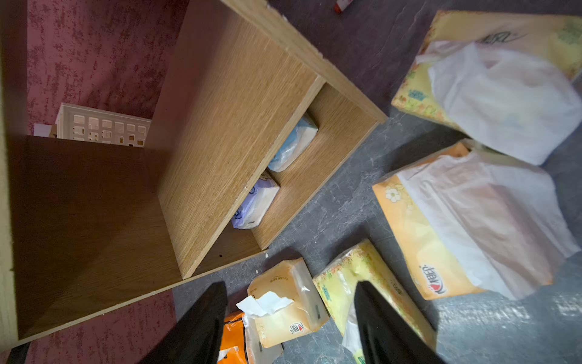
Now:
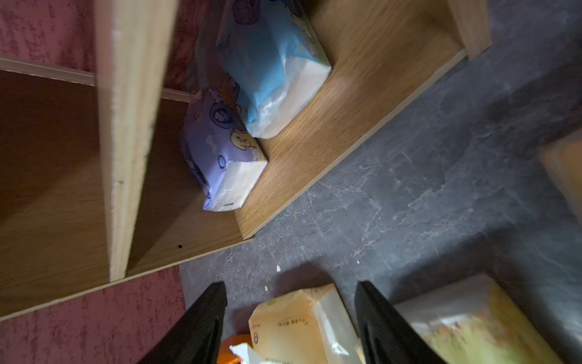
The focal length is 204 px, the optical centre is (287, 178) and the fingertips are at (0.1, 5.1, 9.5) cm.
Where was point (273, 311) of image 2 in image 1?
[265, 276]
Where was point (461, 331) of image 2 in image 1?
[351, 257]
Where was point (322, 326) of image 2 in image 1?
[295, 279]
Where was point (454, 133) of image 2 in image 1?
[355, 176]
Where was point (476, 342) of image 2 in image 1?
[355, 259]
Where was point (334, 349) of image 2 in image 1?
[302, 289]
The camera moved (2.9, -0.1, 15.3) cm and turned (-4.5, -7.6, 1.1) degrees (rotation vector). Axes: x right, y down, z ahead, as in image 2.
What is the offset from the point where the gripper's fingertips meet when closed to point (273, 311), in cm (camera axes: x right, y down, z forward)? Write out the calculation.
In image 1: (265, 276)
Lens distortion: small
Without the rotation = (265, 276) rotated by (4.5, 7.6, -1.1) degrees = (294, 257)
Shift in y = 257 - 311 = -54 px
Pixels from centre = 257 - 178 = 79 px
Depth = (focal length × move down - pixels from centre × move ahead) / shift = (204 × (-0.1) - 79 × 15.3) / (-54) = (-20.4 - 1208.7) / (-54) = -1229.1 / (-54) = 22.8 cm
Right of the camera ≈ -1.6 cm
Down from the camera ≈ 13.9 cm
Offset = (right, down, depth) - fingertips = (-1.6, 13.9, 22.8) - (0.1, 5.1, 9.5) = (-1.7, 8.8, 13.3) cm
Between the fingers? no
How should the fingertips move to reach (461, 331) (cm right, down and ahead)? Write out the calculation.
In image 1: (351, 257)
Lens distortion: small
Without the rotation = (351, 257) rotated by (4.5, 7.6, -1.1) degrees = (381, 241)
Shift in y = 241 - 331 = -90 px
Pixels from centre = 241 - 178 = 63 px
Depth = (focal length × move down - pixels from centre × move ahead) / shift = (204 × (-0.1) - 63 × 15.3) / (-90) = (-20.4 - 963.9) / (-90) = -984.3 / (-90) = 10.9 cm
Right of the camera ≈ 9.3 cm
Down from the camera ≈ 7.7 cm
Offset = (right, down, depth) - fingertips = (9.3, 7.7, 10.9) - (0.1, 5.1, 9.5) = (9.2, 2.6, 1.4) cm
Between the fingers? no
